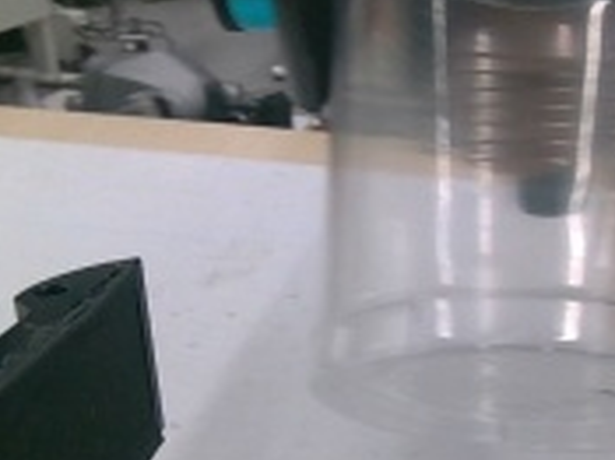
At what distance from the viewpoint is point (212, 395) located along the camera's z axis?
0.329m

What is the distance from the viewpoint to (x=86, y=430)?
0.082 m

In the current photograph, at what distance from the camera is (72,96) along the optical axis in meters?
2.454

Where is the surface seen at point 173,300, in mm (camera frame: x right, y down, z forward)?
(-65, 36, 398)

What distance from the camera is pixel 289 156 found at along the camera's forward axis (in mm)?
598

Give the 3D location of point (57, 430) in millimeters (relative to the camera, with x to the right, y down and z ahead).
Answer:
(-24, 19, 77)

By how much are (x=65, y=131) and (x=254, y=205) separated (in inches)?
8.70

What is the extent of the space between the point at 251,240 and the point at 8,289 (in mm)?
127

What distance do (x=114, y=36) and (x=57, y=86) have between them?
529 millimetres

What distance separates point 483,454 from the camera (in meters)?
0.290

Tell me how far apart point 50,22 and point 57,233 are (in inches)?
100.63

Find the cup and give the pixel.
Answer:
[532, 163]

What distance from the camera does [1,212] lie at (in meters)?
0.490

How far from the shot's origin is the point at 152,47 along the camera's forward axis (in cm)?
289.1

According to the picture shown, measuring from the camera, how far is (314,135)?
647 millimetres

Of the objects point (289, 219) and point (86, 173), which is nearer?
point (289, 219)

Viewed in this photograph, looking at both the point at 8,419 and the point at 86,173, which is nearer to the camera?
the point at 8,419
